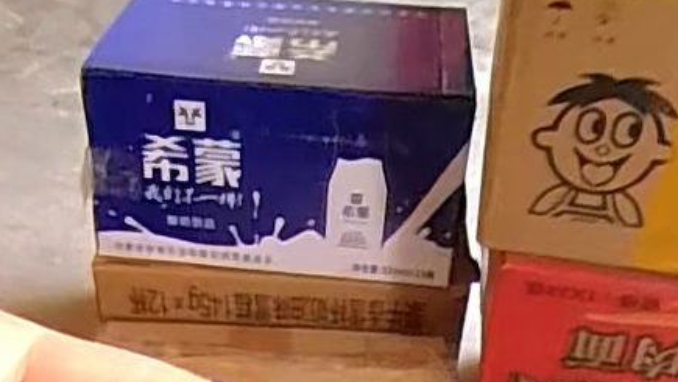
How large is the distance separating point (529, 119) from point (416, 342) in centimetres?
25.4

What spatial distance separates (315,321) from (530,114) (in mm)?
304

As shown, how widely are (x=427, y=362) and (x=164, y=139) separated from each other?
0.280m

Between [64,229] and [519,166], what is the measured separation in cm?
74.1

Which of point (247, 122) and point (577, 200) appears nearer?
point (577, 200)

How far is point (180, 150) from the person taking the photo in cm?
71.7

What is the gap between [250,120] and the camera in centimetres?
70.2

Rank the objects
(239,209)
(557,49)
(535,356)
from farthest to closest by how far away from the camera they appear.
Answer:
(239,209) → (535,356) → (557,49)

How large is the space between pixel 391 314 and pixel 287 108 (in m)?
0.205

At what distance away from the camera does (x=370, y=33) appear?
78.1 cm

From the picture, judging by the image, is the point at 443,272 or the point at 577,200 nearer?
the point at 577,200

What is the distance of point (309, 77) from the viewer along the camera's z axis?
70.8 cm

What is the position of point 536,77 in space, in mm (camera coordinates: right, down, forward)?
(122, -70, 562)

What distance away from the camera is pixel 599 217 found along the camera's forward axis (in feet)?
1.992

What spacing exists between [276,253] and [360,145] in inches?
4.69

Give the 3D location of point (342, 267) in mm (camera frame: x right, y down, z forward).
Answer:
(2, 65, 755)

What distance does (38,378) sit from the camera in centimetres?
27.5

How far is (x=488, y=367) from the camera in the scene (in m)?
0.693

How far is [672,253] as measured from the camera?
2.000 feet

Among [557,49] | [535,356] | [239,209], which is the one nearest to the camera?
[557,49]

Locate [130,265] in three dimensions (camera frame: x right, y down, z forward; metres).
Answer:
(-0.184, 0.066, 0.773)

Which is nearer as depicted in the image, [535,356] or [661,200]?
[661,200]

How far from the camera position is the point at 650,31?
0.530 meters
